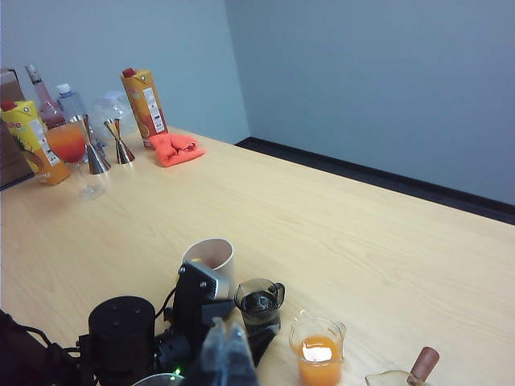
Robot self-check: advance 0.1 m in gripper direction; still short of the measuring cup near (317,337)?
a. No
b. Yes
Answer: b. Yes
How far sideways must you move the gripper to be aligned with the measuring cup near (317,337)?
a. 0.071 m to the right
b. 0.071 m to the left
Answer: a. 0.071 m to the right
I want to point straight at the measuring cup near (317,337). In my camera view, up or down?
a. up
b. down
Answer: b. down
